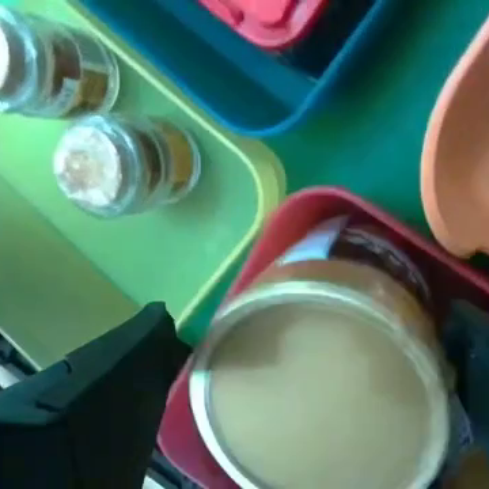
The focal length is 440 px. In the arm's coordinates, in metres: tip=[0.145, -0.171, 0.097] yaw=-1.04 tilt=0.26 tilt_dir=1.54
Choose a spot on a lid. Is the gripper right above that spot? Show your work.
Lid: pixel (319, 400)
Where the gripper would land: (308, 325)
Offset right in the image ≈ 0.005 m
Offset up in the image ≈ -0.012 m
Image right, in the arm's axes = (cos(yaw), sin(yaw)) = (cos(-1.04), sin(-1.04)) = (0.506, -0.862)
Image up, in the arm's axes = (-sin(yaw), cos(yaw)) = (0.862, 0.506)
Move = offset right × image right + offset up × image up = 0.005 × (0.506, -0.862) + (-0.012) × (0.862, 0.506) = (-0.008, -0.010) m
Goal = tip + move = (0.145, -0.171) + (-0.008, -0.010) = (0.137, -0.181) m
Length of the move = √((-0.008)² + (-0.010)²) = 0.013 m
Lined up (within 0.02 m)? 0.013 < 0.02, so yes
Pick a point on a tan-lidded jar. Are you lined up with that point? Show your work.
Tan-lidded jar: pixel (125, 162)
Where the gripper would land: (308, 325)
Offset right in the image ≈ -0.077 m
Offset up in the image ≈ 0.039 m
Image right, in the arm's axes = (cos(yaw), sin(yaw)) = (cos(-1.04), sin(-1.04)) = (0.506, -0.862)
Image up, in the arm's axes = (-sin(yaw), cos(yaw)) = (0.862, 0.506)
Move = offset right × image right + offset up × image up = -0.077 × (0.506, -0.862) + 0.039 × (0.862, 0.506) = (-0.005, 0.086) m
Goal = tip + move = (0.145, -0.171) + (-0.005, 0.086) = (0.140, -0.085) m
Length of the move = √((-0.005)² + 0.086²) = 0.086 m
Lined up (within 0.02 m)? 0.086 ≥ 0.02, so no
